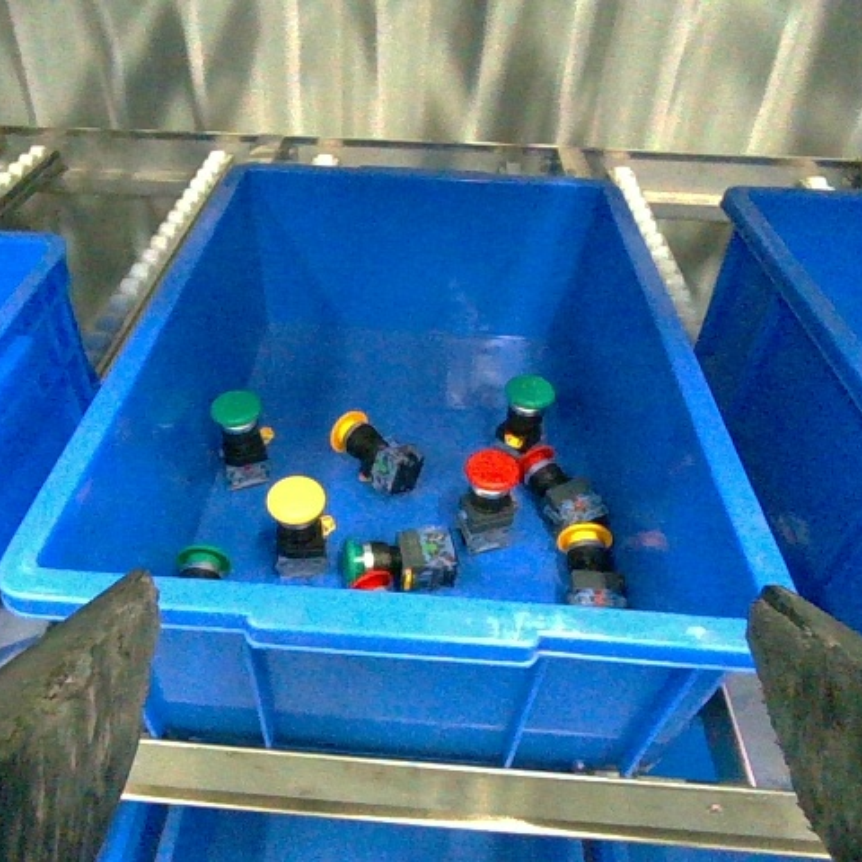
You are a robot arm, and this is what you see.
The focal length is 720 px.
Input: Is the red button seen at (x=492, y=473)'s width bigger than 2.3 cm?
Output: yes
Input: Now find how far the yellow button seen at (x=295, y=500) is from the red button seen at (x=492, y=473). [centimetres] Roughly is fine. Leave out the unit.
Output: 14
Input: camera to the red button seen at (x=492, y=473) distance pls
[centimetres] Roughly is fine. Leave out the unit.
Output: 52
